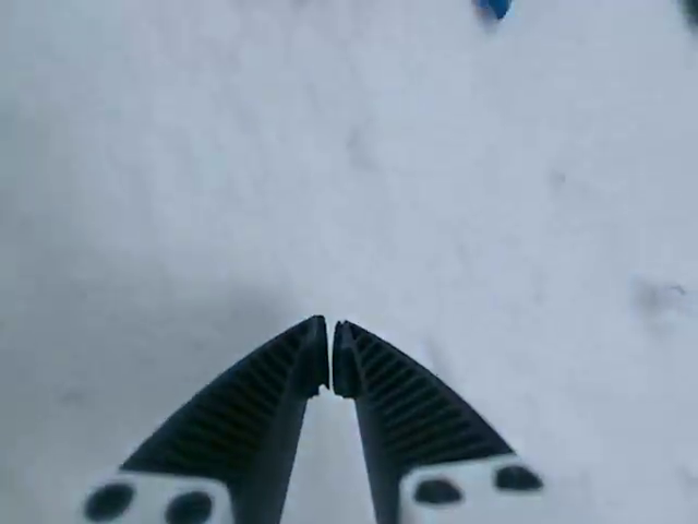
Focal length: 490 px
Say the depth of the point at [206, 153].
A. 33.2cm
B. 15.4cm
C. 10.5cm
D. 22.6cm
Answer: B
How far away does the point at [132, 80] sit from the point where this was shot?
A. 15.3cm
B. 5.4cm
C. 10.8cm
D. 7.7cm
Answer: A
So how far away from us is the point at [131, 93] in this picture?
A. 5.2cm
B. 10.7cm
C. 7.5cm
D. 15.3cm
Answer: D
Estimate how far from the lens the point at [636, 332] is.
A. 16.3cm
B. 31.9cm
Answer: A
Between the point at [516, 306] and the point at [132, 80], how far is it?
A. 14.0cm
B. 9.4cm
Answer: A
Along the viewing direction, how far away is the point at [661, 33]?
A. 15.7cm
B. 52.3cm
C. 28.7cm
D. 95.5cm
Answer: A
